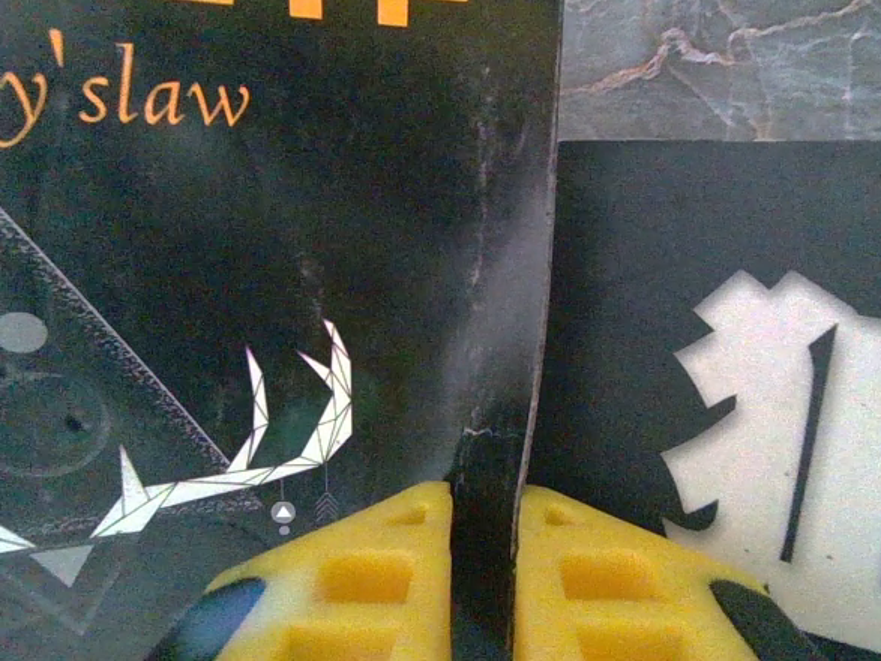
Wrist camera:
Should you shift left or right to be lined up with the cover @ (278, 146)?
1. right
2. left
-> 2. left
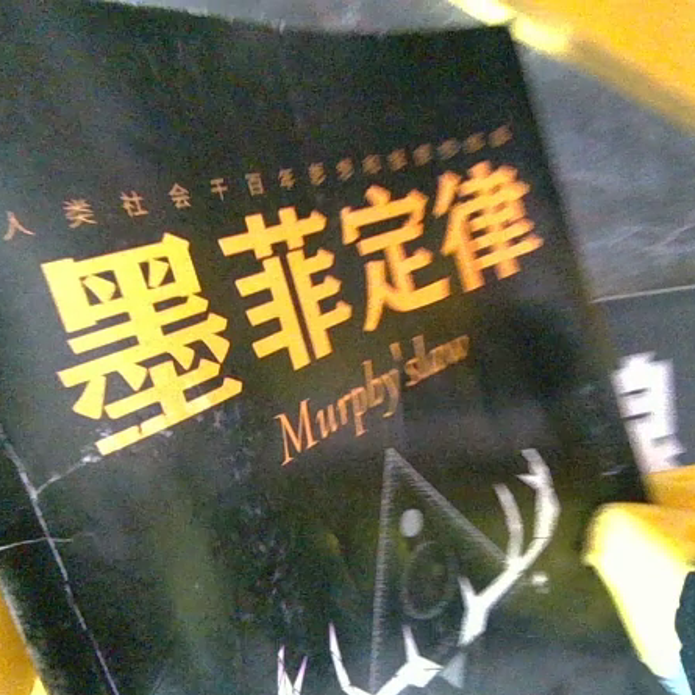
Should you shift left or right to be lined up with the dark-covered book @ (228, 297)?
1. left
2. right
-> 1. left
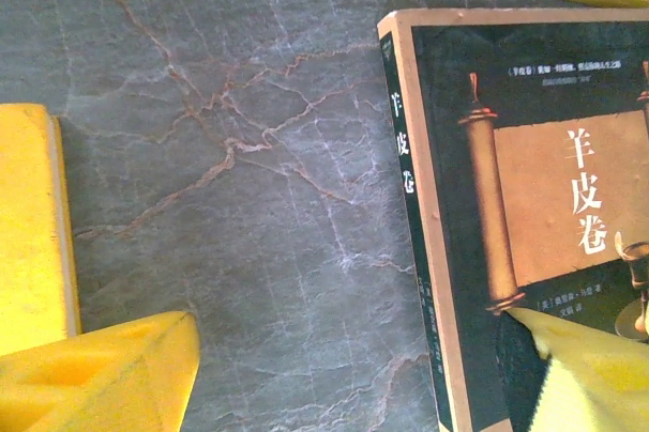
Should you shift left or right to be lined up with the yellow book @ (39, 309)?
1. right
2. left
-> 2. left
